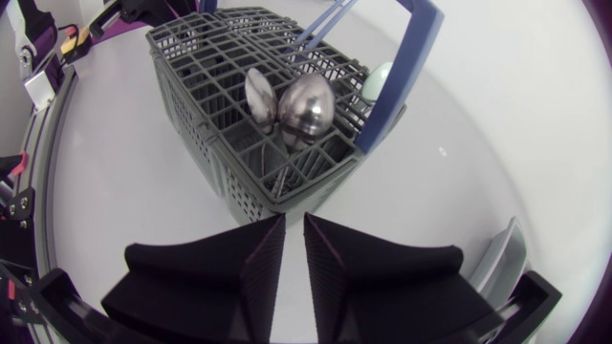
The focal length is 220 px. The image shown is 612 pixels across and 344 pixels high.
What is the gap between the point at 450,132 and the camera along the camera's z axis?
0.392 metres

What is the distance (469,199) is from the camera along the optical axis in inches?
11.70

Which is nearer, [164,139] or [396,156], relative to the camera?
[164,139]

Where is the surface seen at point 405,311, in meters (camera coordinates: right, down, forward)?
(0.022, 0.031, 0.033)

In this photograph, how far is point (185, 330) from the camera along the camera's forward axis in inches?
1.10

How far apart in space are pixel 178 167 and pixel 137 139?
0.078 meters

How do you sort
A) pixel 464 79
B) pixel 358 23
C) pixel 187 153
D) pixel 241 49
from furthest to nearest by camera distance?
pixel 358 23 > pixel 464 79 > pixel 187 153 > pixel 241 49

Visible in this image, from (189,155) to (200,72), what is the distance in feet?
0.391

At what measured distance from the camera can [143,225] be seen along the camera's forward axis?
0.564ft

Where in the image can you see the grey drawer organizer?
(506, 258)

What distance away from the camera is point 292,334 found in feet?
0.498

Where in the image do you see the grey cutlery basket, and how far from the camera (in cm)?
[220, 86], 13.3 cm

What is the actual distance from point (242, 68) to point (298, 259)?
17.5 cm

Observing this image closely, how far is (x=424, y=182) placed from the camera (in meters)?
0.289

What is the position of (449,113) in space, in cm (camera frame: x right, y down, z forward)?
(38.4, -12.1, 44.1)

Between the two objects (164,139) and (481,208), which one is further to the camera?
(481,208)

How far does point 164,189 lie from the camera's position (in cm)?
19.8

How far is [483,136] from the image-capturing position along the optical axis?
0.449 meters
